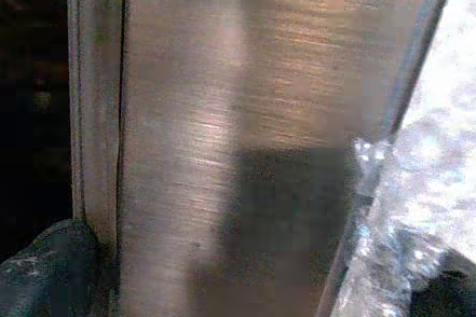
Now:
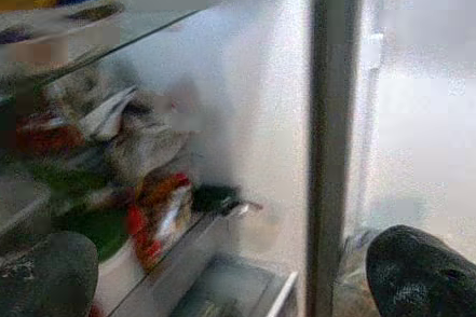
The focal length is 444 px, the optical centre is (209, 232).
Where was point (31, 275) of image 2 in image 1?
on the gripper
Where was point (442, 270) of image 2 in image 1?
on the gripper
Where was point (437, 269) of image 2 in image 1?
on the gripper
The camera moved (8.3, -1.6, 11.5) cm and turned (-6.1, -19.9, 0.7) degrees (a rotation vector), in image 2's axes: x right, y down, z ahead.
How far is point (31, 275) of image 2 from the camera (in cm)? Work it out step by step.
In image 1: it moves with the camera, so can't triangulate
Depth by eye ≈ 7.2 cm
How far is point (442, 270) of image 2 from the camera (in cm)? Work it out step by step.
In image 1: it moves with the camera, so can't triangulate
Depth by eye ≈ 7.6 cm
